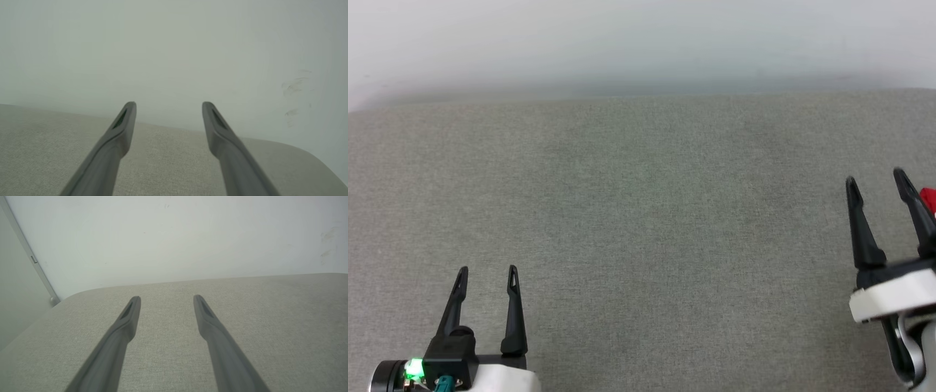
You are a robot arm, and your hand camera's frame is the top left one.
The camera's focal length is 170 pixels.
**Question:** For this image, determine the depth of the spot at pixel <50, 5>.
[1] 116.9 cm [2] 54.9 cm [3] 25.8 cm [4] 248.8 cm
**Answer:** [2] 54.9 cm

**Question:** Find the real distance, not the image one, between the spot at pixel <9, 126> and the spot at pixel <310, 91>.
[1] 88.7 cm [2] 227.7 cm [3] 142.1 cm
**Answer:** [1] 88.7 cm

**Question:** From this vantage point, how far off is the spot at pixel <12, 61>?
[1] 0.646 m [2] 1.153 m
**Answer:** [1] 0.646 m

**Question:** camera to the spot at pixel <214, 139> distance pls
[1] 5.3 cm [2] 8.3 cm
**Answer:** [2] 8.3 cm

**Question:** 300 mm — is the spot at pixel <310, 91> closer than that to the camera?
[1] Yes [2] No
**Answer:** [2] No

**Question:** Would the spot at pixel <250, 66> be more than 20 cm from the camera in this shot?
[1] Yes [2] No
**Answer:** [1] Yes

